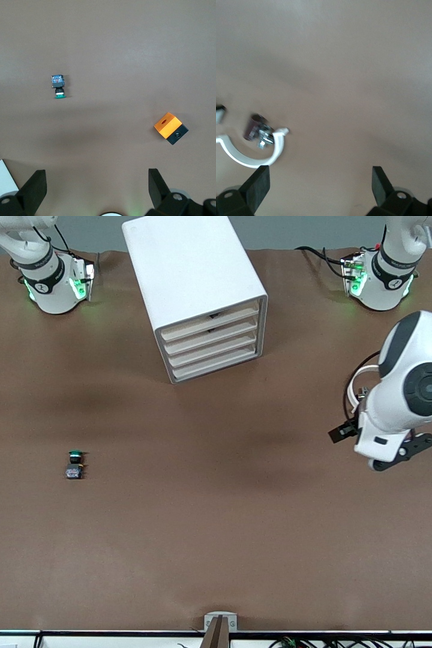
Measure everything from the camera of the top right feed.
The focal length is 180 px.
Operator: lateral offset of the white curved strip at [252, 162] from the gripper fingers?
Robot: Best guess: 19.7 centimeters left.
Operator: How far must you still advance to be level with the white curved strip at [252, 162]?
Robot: Roughly 27.8 centimeters.
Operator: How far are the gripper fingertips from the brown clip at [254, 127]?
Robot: Around 28.6 centimeters, I'd say.
